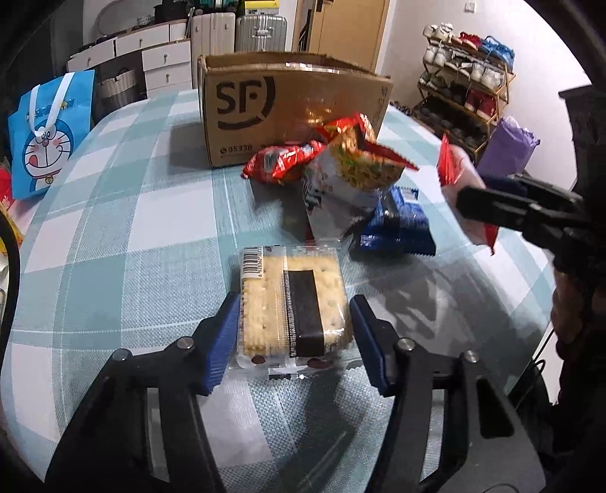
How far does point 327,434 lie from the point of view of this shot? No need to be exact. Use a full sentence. The camera is separated from point 327,434 by 10 cm.
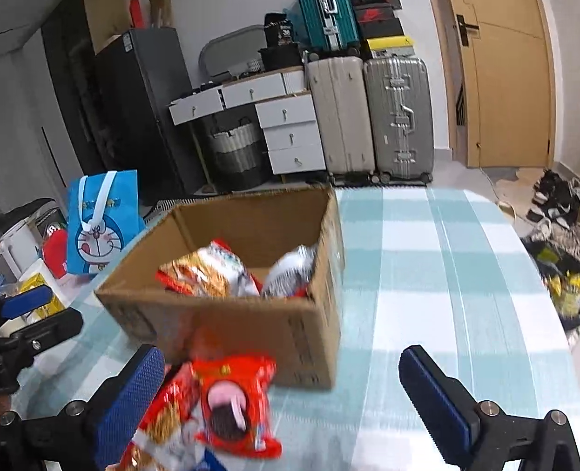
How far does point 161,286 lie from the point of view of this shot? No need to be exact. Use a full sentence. The camera is separated from point 161,286 by 30 cm.
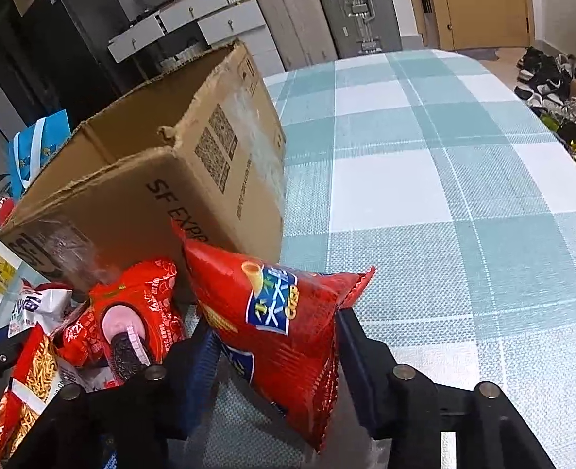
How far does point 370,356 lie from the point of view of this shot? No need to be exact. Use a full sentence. The camera is separated from point 370,356 by 8 cm.
